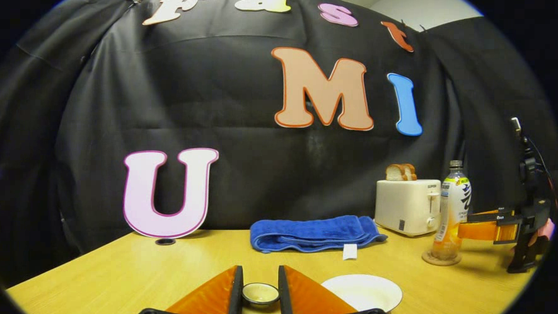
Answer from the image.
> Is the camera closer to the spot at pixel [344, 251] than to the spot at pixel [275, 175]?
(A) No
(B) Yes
B
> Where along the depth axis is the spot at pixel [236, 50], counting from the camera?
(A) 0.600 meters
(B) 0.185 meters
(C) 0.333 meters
A
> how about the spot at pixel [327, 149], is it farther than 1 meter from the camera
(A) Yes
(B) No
B
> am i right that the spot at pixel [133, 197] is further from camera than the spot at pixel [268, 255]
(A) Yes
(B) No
A
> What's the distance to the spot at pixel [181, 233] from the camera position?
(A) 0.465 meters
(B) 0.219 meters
A
